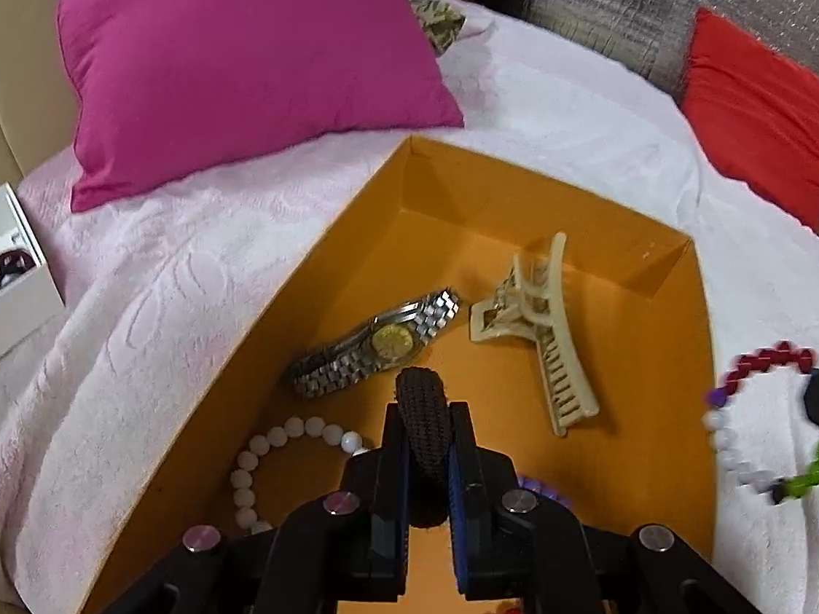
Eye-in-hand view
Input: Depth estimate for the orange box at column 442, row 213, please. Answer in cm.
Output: 30.9 cm
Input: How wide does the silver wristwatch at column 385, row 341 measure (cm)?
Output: 2.7 cm
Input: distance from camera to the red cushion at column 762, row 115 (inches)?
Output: 25.1 in
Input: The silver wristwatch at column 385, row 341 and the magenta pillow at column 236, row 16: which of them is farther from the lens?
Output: the magenta pillow
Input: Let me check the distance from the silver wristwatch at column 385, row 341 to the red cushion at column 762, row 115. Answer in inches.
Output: 35.4 in
